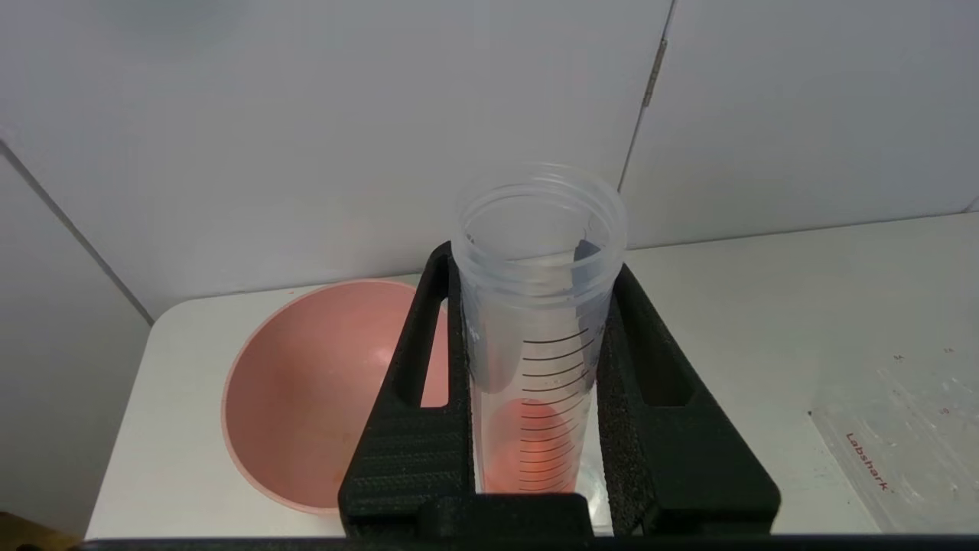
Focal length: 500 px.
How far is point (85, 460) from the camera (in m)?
0.639
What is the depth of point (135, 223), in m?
0.346
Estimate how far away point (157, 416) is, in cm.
35.3
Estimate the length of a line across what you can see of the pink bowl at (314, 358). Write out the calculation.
Actual span: about 13.6 cm
Edges: (263, 492), (340, 283)
Span in pixels = sqrt((340 - 263)^2 + (492 - 283)^2) = 223 px
